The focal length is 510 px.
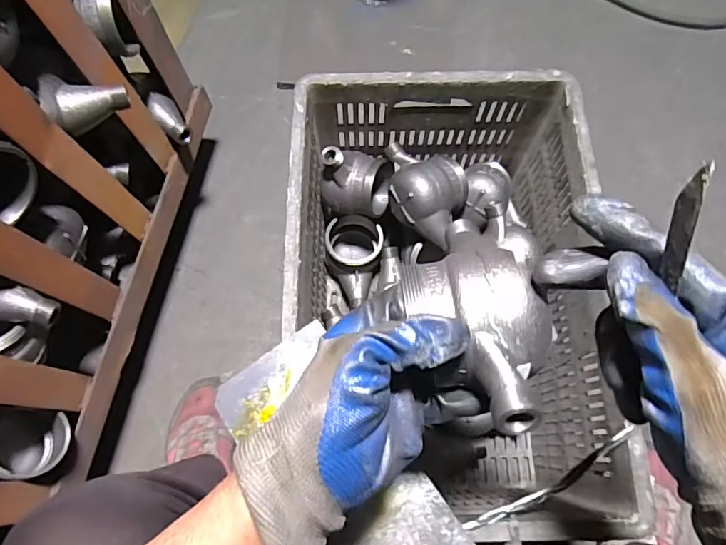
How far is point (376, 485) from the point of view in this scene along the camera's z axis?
25.7 cm

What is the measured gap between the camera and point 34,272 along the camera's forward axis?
457 millimetres

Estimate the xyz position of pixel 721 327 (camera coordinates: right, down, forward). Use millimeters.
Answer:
(154, 23, 220)

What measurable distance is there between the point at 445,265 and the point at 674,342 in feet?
0.406

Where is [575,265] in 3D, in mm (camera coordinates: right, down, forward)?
(109, -4, 263)

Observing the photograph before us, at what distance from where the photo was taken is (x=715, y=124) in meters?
0.795

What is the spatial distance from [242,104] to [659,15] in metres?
0.751

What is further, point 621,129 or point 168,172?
point 621,129

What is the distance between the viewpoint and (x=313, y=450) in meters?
0.242

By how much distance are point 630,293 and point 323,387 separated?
14.6 cm

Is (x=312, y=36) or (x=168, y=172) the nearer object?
(x=168, y=172)

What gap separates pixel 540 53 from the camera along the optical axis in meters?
0.891

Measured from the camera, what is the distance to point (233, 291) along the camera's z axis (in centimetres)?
77.6

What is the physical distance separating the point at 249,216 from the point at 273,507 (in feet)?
2.047

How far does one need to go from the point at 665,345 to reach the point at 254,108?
77.2cm

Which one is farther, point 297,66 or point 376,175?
point 297,66

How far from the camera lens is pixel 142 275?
641 millimetres

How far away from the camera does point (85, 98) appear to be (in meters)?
0.473

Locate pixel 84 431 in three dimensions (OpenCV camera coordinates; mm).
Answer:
(-315, 180, 580)

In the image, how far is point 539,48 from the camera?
0.894 m

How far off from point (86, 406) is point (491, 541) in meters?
0.449

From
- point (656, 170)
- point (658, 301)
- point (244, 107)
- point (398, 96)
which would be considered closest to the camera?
point (658, 301)

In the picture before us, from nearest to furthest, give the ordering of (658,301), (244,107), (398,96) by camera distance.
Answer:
(658,301) → (398,96) → (244,107)
